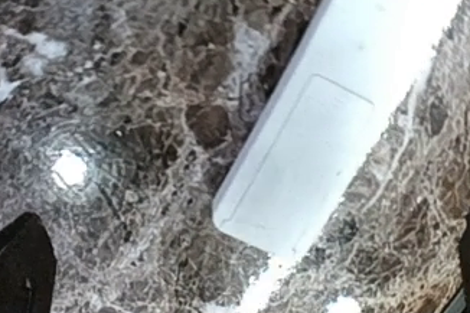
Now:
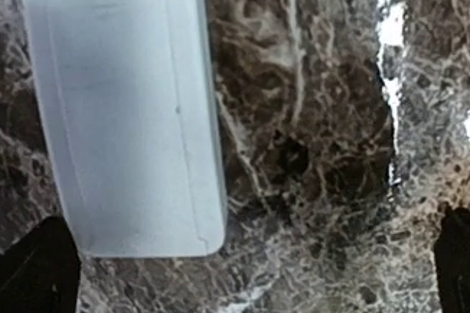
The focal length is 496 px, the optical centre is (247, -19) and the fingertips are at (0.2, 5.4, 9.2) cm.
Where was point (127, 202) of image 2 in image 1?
[272, 207]
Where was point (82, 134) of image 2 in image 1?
[277, 158]
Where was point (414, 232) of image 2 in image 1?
out of view
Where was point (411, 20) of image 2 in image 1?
[450, 190]
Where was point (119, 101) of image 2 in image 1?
[309, 151]
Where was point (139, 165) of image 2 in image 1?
[295, 190]
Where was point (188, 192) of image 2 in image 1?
[308, 220]
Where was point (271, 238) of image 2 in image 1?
[301, 273]
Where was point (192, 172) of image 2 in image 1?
[320, 210]
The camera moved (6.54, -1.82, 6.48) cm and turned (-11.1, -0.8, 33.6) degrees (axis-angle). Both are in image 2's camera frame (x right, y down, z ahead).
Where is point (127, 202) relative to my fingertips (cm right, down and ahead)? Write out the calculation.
Same point in image 1: (272, 207)
Lens distortion: too large to triangulate
Depth: about 9.4 cm
Right of the camera: about -2.5 cm
Down from the camera: about 4.6 cm
From the fingertips = (right, down, depth) - fingertips = (-2.5, 4.6, 9.4) - (0.2, 5.4, 9.2) = (-2.7, -0.8, 0.2) cm
Would closing now pinch that exact spot? maybe
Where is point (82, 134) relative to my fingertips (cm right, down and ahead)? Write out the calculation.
Same point in image 1: (277, 158)
Lens distortion: noticeable, but triangulation still works here
With the camera's turn undone = (277, 158) rotated by (11.1, 0.8, -33.6) degrees = (345, 15)
Parallax in x = 345 - 82 = 263 px
Pixels from centre = 345 - 247 = 98 px
Depth = (focal length * move right - pixels from centre * move ahead) / parallax = (496 * 6.54 - 98 * 6.48) / 263 = (3243.84 - 635.04) / 263 = 2608.8 / 263 = 9.9 cm
Right of the camera: about -3.5 cm
Down from the camera: about 3.3 cm
From the fingertips = (right, down, depth) - fingertips = (-3.5, 3.3, 9.9) - (0.2, 5.4, 9.2) = (-3.7, -2.1, 0.7) cm
Would closing now pinch that exact spot? maybe
